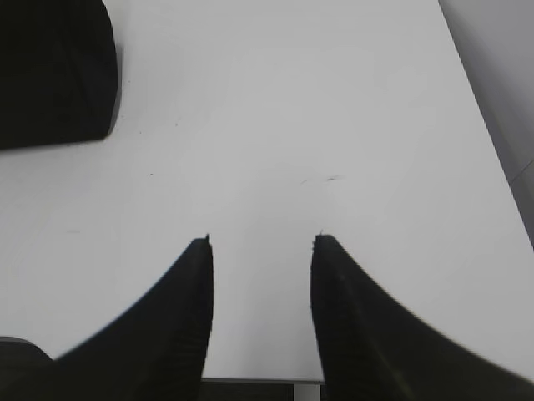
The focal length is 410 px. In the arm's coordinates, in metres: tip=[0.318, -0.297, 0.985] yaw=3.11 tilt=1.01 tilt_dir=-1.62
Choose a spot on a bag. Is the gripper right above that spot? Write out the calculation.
Bag: pixel (50, 75)
Going straight down, the gripper lands at: (251, 381)
Error right in the picture ≈ -0.168 m
Error up in the picture ≈ 0.220 m
Picture right, in the arm's axes = (cos(yaw), sin(yaw)) = (cos(3.11), sin(3.11)) = (-1.000, 0.032)
Picture up, in the arm's axes = (-sin(yaw), cos(yaw)) = (-0.032, -1.000)
Move = error right · picture right + error up · picture up = -0.168 · (-1.000, 0.032) + 0.220 · (-0.032, -1.000) = (0.161, -0.225) m
Goal = tip + move = (0.318, -0.297) + (0.161, -0.225) = (0.479, -0.522) m
Distance to move = √(0.161² + (-0.225)²) = 0.277 m
Lined up (within 0.02 m)? 0.277 ≥ 0.02, so no
